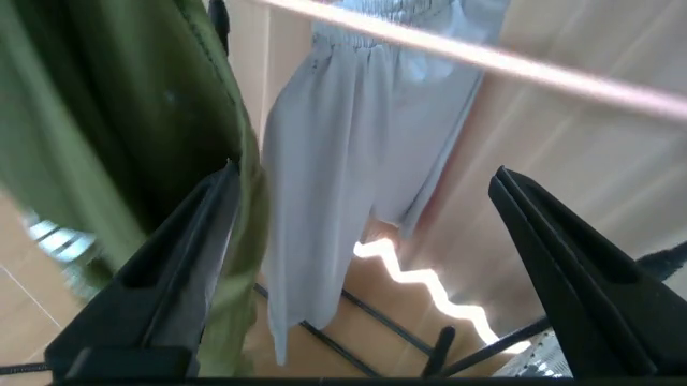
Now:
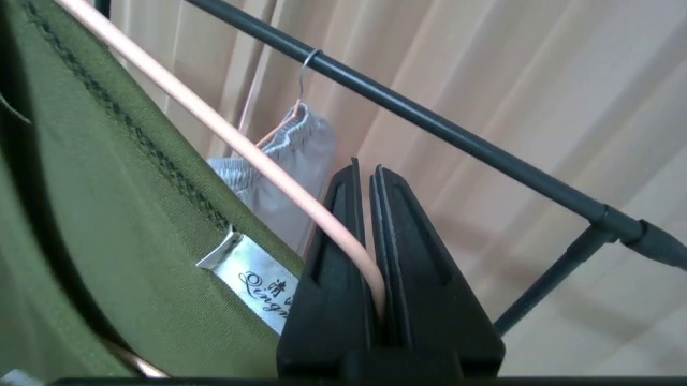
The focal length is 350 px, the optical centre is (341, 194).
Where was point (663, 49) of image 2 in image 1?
out of view
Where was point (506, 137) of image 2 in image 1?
out of view
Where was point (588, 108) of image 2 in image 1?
out of view
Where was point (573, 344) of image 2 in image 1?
out of view
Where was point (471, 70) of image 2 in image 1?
out of view
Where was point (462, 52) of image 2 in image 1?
out of view
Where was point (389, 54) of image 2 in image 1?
out of view
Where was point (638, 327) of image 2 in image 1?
out of view
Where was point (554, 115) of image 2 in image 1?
out of view
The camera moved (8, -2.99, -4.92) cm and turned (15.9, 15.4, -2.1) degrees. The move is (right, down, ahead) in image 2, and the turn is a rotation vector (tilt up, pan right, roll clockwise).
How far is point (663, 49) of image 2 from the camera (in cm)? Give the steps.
Match in image 1: out of view, so can't triangulate
Estimated depth ≈ 49.9 cm
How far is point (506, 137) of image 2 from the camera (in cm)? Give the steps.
Match in image 1: out of view, so can't triangulate
Estimated depth ≈ 62.6 cm
